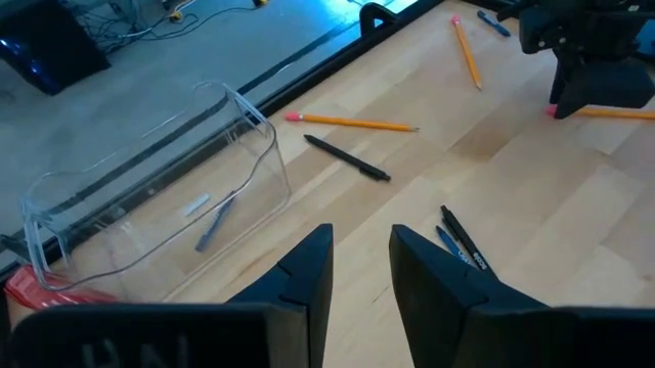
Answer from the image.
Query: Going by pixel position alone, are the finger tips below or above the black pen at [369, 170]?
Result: below
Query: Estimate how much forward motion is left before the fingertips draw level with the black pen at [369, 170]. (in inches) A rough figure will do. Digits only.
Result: 12
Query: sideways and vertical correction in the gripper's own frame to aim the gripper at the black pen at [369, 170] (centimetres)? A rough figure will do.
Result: right: 4, down: 7
